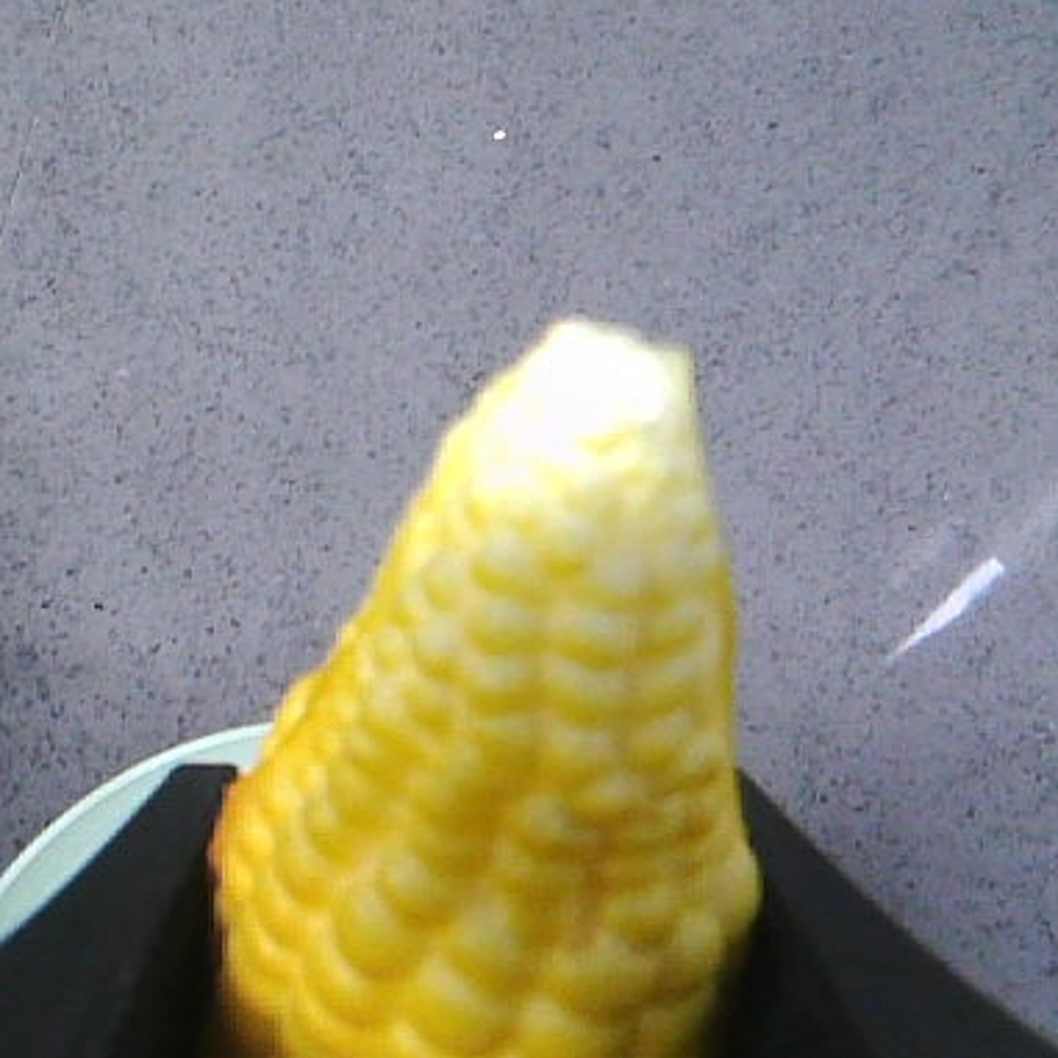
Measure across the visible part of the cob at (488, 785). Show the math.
Actual size ≈ 3.4 cm
Opposite edges: (257, 767), (736, 805)
Size in pixels = √((736 − 257)² + (805 − 767)²) = 481 px
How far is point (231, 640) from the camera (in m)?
0.42
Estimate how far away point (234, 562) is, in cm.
43.0
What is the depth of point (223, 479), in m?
0.44
